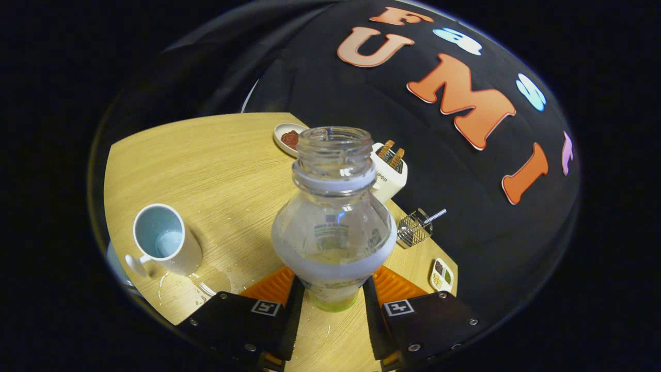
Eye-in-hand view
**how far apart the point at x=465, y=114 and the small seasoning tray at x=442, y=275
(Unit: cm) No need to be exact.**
Straight line: 61 centimetres.

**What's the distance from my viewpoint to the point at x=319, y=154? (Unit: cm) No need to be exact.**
Approximately 6 centimetres.

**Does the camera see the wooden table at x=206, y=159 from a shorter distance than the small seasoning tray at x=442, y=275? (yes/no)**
yes

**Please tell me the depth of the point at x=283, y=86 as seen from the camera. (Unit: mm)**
Its depth is about 695 millimetres.

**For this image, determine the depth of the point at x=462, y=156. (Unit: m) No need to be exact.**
Roughly 0.44 metres.

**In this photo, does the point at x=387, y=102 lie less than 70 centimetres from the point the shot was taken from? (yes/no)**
yes

